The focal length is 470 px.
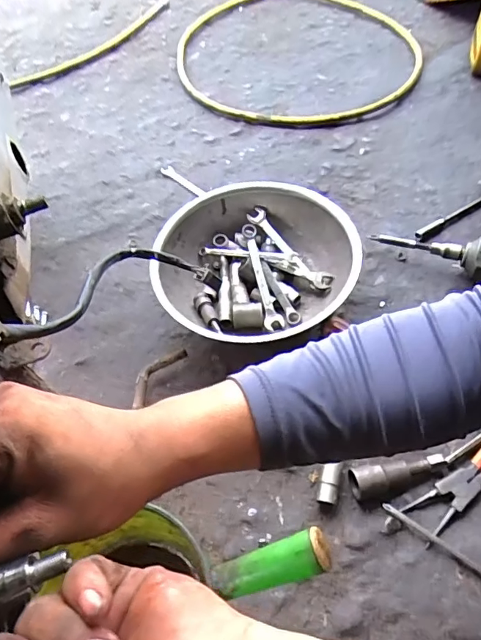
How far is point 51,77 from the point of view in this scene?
1047 mm

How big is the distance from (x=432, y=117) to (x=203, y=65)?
499 mm

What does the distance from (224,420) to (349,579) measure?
320 millimetres

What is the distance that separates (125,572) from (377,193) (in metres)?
0.708

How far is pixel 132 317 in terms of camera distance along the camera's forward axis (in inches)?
26.59

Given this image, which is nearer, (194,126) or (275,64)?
(194,126)

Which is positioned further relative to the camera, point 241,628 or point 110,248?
point 110,248

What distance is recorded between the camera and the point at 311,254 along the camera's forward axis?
67.7cm

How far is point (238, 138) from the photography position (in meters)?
0.882

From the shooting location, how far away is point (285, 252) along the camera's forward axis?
65.9 centimetres

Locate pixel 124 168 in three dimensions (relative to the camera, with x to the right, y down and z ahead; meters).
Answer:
(-0.210, -0.273, 0.854)

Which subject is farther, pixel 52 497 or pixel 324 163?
pixel 324 163

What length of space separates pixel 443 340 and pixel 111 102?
919mm

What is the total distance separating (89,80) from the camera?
1029mm

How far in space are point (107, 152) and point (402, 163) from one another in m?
0.538

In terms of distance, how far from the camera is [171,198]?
0.798 metres

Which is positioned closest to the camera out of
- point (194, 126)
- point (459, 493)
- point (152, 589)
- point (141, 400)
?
point (152, 589)

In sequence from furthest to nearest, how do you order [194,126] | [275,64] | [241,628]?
[275,64]
[194,126]
[241,628]

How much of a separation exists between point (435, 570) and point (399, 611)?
0.054 meters

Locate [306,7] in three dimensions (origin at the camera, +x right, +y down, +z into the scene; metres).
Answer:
(0.156, -0.744, 1.127)

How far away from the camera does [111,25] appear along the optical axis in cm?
114.4

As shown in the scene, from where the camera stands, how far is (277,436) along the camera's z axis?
10.49 inches

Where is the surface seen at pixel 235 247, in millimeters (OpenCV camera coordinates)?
(-8, -105, 682)
